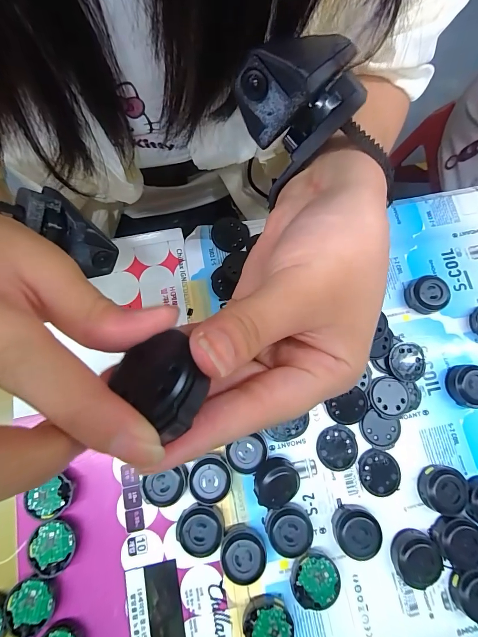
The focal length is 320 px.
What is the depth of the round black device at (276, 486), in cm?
21.3
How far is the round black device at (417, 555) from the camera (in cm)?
21.0
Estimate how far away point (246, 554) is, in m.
0.20
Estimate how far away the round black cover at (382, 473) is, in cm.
22.3
